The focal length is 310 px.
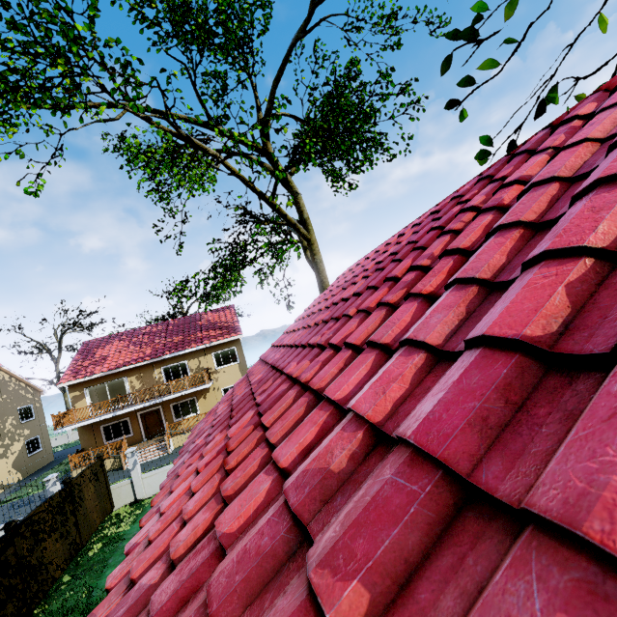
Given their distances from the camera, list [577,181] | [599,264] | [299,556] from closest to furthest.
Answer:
1. [599,264]
2. [299,556]
3. [577,181]

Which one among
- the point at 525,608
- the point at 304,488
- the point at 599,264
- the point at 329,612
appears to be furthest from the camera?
the point at 304,488

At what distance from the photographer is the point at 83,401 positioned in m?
23.2

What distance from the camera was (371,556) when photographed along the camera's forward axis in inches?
33.9

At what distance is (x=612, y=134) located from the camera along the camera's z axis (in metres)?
1.91

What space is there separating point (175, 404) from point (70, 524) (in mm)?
13625

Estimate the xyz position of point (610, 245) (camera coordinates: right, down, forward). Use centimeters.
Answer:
(110, -23, 112)

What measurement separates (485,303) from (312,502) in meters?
1.26

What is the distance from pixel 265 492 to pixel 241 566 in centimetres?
48

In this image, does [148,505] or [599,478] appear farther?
[148,505]

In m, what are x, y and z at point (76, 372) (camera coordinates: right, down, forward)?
(-17.65, 4.85, 23.57)

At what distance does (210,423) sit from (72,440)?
4425 cm

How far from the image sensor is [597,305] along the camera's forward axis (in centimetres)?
101

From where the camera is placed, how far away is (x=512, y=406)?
95cm

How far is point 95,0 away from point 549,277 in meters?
14.3

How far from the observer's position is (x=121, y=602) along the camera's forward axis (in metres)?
2.10

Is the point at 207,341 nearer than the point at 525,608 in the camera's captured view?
No

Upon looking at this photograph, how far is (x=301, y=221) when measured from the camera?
23.4 m

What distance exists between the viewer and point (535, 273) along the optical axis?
1250mm

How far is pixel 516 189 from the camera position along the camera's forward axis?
2470mm

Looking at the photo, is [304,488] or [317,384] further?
[317,384]

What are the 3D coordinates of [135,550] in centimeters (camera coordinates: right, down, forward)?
(-166, 233, 298)

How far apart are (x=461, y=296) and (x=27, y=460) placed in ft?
126
